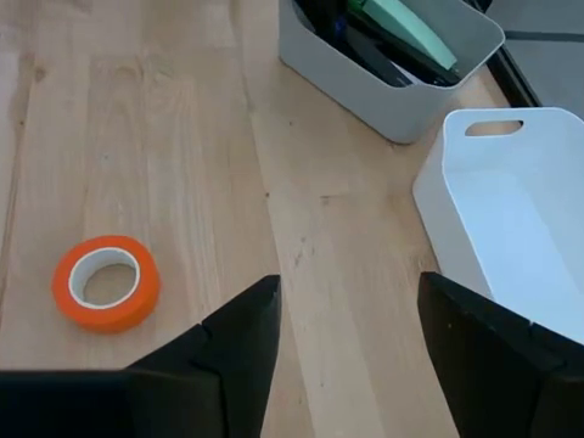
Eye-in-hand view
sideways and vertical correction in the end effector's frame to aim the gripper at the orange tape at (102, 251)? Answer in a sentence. The gripper should go 14.9 cm to the left and 5.5 cm down.
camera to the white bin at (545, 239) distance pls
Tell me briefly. Looks like 35.9 cm.
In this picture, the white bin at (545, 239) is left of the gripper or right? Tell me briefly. My answer: right.
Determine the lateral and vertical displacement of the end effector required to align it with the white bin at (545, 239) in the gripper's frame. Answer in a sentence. To line the gripper up with the white bin at (545, 239) in its own frame, it should move 20.7 cm to the right and 8.7 cm down.
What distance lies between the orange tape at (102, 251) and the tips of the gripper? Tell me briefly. Estimated at 21.3 cm.
